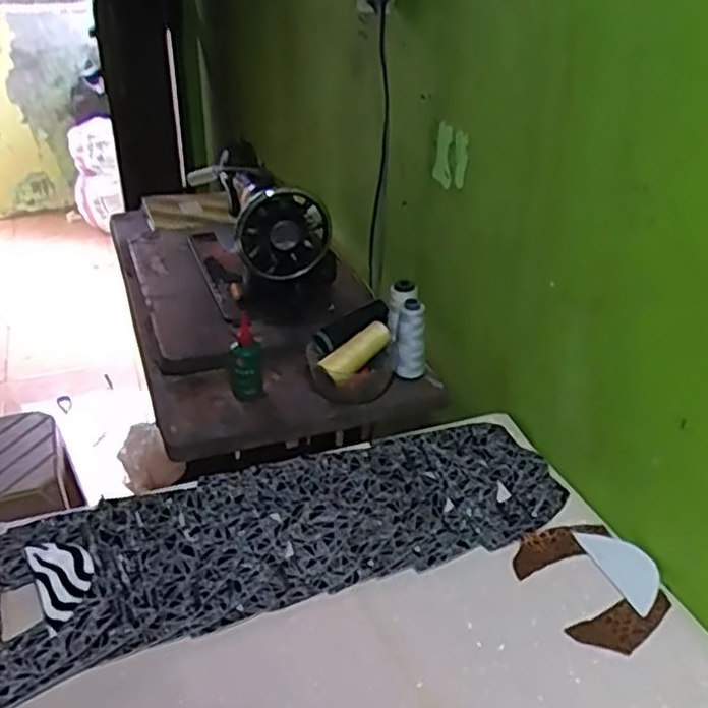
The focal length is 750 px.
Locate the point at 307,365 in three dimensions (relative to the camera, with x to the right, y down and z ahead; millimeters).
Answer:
(-65, 17, 1060)

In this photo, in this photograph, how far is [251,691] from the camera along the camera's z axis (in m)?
0.638

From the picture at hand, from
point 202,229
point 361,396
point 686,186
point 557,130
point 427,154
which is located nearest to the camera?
point 686,186

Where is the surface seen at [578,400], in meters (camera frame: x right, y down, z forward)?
(0.256, 0.053, 0.857)

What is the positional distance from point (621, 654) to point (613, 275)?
36.1cm

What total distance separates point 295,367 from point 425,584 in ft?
1.411

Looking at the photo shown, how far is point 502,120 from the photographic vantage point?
0.932 meters

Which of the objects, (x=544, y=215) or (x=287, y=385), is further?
(x=287, y=385)

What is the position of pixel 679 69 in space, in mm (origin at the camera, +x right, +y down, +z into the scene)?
(278, -243, 642)

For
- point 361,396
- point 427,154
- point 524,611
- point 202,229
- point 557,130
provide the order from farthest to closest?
point 202,229, point 427,154, point 361,396, point 557,130, point 524,611

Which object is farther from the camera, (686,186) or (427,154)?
(427,154)

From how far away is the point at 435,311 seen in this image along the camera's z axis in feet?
3.942

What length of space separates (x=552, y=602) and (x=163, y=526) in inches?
15.80

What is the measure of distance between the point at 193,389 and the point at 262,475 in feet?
0.899

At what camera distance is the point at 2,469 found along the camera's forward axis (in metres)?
1.481

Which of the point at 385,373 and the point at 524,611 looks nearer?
the point at 524,611

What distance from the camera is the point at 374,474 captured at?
871 mm

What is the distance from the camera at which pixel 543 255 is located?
0.878 meters

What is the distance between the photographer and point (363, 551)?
0.771 meters

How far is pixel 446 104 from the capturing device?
39.65 inches

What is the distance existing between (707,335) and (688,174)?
139 mm

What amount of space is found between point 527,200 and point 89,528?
609 mm

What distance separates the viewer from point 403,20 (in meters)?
1.111
